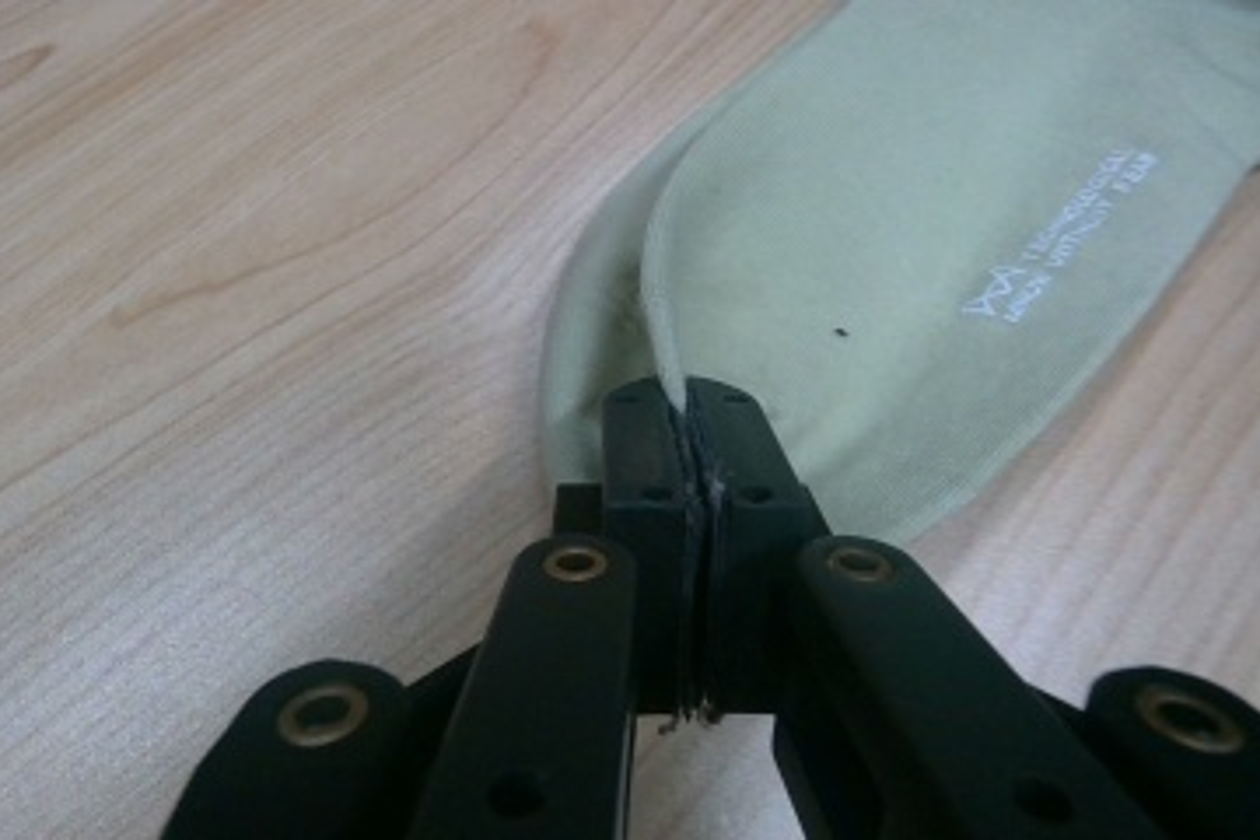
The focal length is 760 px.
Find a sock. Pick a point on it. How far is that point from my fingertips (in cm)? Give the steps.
Where the fingertips would meet: at (671, 464), depth ≈ 11.2 cm
Sock: at (915, 229), depth ≈ 12.4 cm
Ahead = object depth − fingertip depth = 12.4 − 11.2 = 1.2 cm
Right of the fingertips ≈ 4.2 cm
Down from the fingertips ≈ -3.8 cm
Distance = √(ahead² + right² + down²) = √(1.2² + 4.2² + (-3.8)²) = 5.8 cm
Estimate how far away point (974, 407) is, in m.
0.110
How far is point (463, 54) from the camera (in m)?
0.152
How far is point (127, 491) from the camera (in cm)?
11.6
